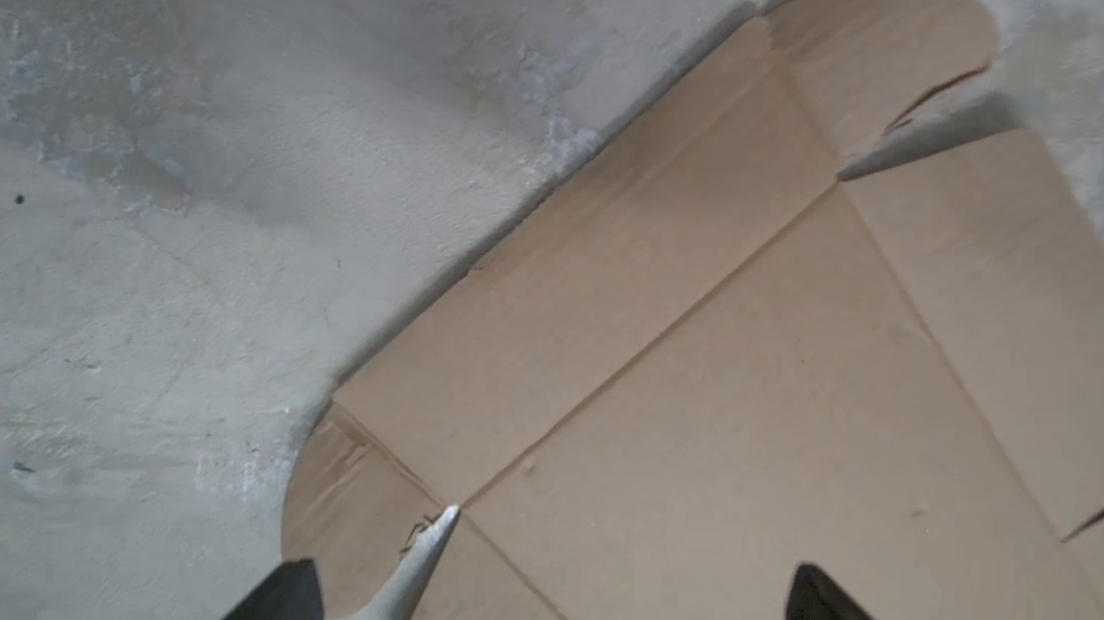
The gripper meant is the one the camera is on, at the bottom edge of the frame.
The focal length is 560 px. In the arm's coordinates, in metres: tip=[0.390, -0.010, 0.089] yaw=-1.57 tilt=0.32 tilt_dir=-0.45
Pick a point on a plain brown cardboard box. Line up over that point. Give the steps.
Plain brown cardboard box: pixel (756, 367)
Where the gripper would land: (521, 421)
Offset right in the image ≈ 0.069 m
Offset up in the image ≈ 0.012 m
Image right, in the arm's axes = (cos(yaw), sin(yaw)) = (cos(-1.57), sin(-1.57)) = (0.001, -1.000)
Image up, in the arm's axes = (-sin(yaw), cos(yaw)) = (1.000, 0.001)
Move = offset right × image right + offset up × image up = 0.069 × (0.001, -1.000) + 0.012 × (1.000, 0.001) = (0.012, -0.069) m
Goal = tip + move = (0.390, -0.010) + (0.012, -0.069) = (0.402, -0.079) m
Length of the move = √(0.012² + (-0.069)²) = 0.070 m
Lined up to begin with (within 0.02 m)? 0.070 ≥ 0.02, so no
